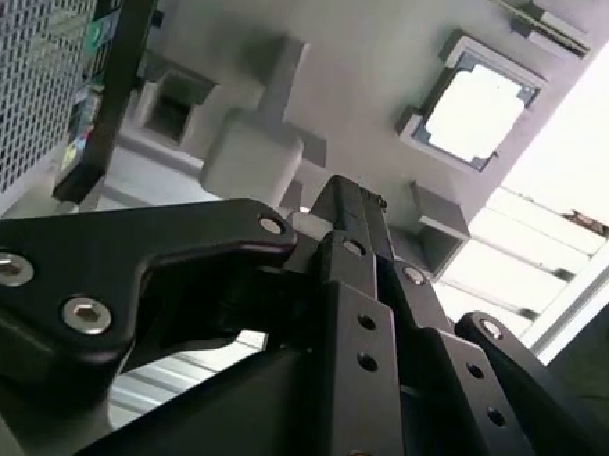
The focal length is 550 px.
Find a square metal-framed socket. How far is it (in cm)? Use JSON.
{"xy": [476, 107], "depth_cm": 29.8}
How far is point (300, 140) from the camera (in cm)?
19.0
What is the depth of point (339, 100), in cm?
31.3
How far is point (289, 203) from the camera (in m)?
0.319
